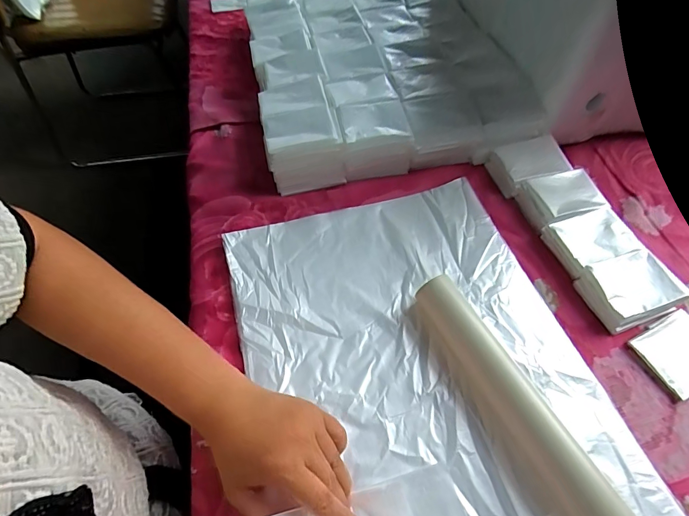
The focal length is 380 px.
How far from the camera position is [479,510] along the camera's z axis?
0.292m

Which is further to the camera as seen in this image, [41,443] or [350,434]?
[350,434]

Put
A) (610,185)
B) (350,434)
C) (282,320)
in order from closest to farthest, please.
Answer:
(350,434) → (282,320) → (610,185)

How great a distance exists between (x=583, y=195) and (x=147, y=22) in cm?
126.0

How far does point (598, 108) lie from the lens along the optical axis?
48.6 centimetres

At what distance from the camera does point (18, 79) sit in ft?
4.079

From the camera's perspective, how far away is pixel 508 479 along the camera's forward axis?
0.997ft

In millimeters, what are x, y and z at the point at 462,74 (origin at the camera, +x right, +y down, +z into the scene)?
(161, -250, 520)

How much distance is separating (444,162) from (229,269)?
1.010 feet

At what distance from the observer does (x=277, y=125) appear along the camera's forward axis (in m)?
0.474

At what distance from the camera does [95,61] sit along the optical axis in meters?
1.389

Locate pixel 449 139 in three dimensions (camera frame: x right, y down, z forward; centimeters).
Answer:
(13.0, -14.7, 47.1)

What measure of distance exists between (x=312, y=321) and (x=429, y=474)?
0.171m

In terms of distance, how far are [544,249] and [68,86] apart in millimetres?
1765

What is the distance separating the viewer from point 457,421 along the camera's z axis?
33.0 cm

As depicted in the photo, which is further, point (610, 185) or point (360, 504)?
point (610, 185)

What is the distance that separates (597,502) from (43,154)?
1893 millimetres

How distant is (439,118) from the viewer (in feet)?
1.575

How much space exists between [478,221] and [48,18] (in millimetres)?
1383

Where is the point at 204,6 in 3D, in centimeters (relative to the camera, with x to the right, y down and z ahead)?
(-29.6, -53.2, 80.9)

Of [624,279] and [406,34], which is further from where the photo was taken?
[406,34]

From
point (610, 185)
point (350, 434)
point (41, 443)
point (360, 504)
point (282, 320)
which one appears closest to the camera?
point (41, 443)

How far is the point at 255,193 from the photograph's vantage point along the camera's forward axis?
48.3cm
